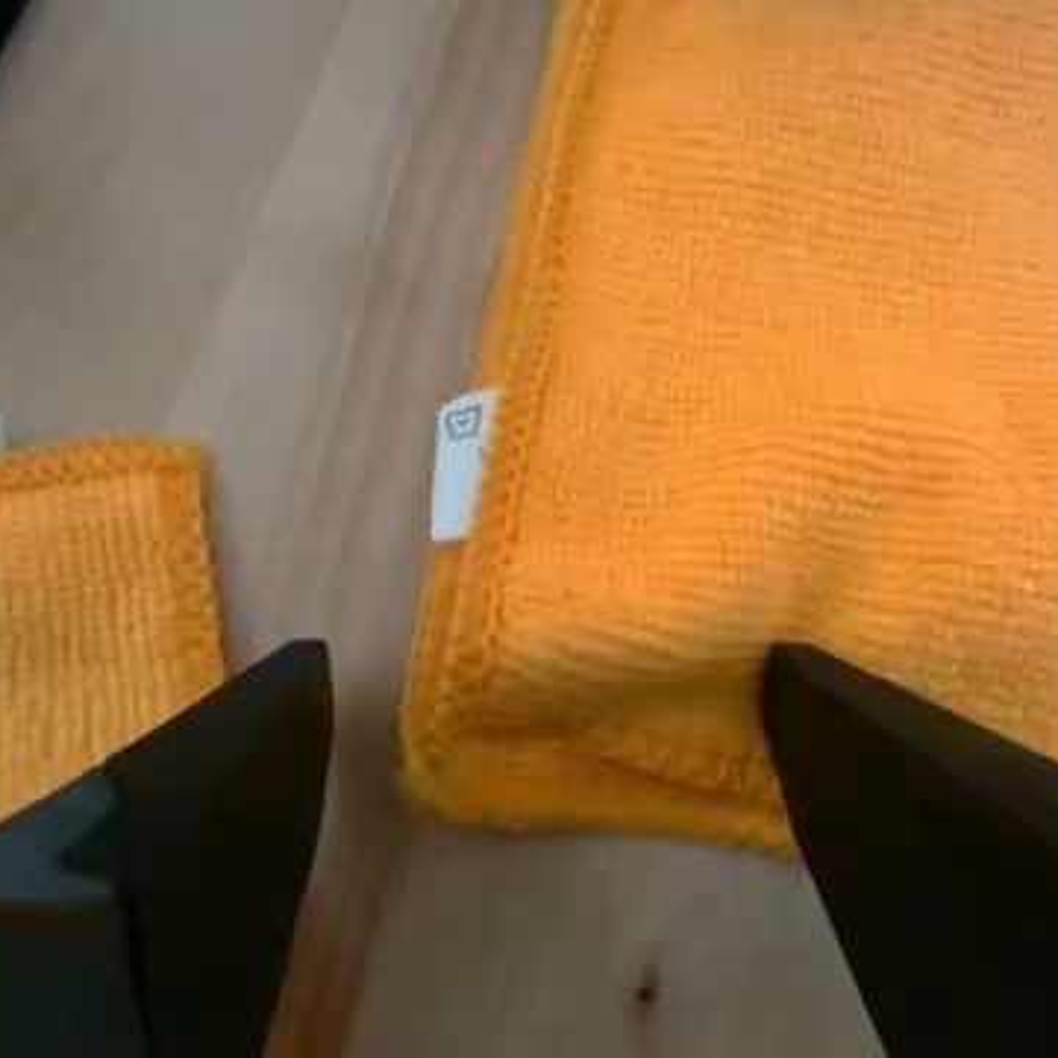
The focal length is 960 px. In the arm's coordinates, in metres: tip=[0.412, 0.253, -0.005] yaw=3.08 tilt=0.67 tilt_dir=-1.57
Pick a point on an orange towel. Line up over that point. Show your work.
Orange towel: pixel (956, 339)
Spot straight below the gripper: (570, 693)
Offset right in the picture ≈ 0.050 m
Offset up in the picture ≈ 0.045 m
Picture right, in the arm's axes = (cos(yaw), sin(yaw)) = (cos(3.08), sin(3.08)) = (-0.998, 0.062)
Picture up, in the arm's axes = (-sin(yaw), cos(yaw)) = (-0.062, -0.998)
Move = offset right * picture right + offset up * picture up = 0.050 * (-0.998, 0.062) + 0.045 * (-0.062, -0.998) = (-0.053, -0.042) m
Target = tip + move = (0.412, 0.253) + (-0.053, -0.042) = (0.359, 0.211) m
Length of the move = sqrt((-0.053)^2 + (-0.042)^2) = 0.068 m
Lined up before moving (within 0.02 m)? 0.068 >= 0.02, so no
